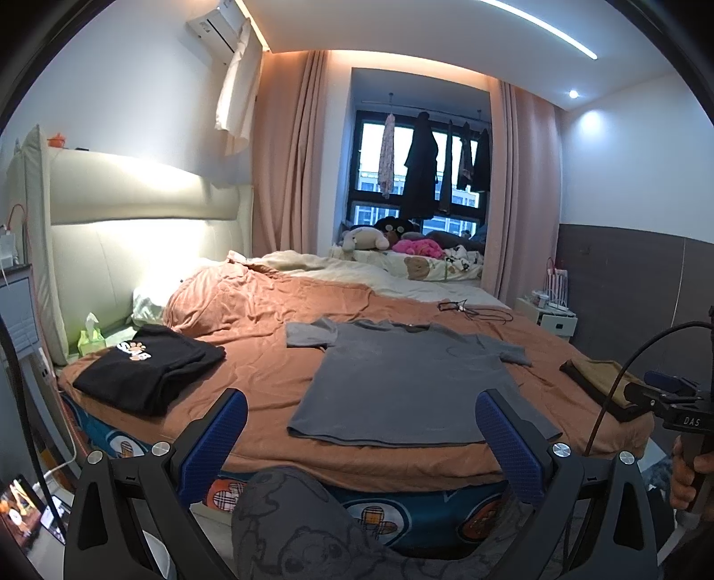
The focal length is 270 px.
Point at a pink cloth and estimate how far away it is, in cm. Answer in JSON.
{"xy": [427, 248], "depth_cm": 213.9}
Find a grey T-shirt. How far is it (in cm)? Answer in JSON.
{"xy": [388, 383], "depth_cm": 62.8}
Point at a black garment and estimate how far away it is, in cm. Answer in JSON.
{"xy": [420, 184], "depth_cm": 226.1}
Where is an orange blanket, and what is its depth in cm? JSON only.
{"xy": [239, 307], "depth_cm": 92.1}
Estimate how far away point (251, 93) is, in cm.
144.4
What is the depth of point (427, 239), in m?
2.218
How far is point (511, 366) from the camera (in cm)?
75.7
